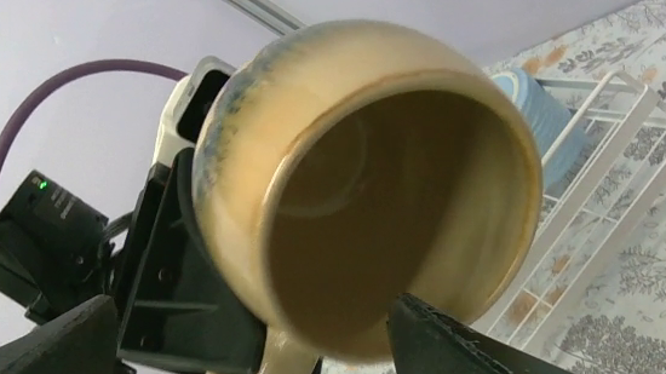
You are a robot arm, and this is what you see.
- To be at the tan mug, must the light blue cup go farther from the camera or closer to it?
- Closer
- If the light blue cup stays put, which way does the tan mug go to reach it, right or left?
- Right
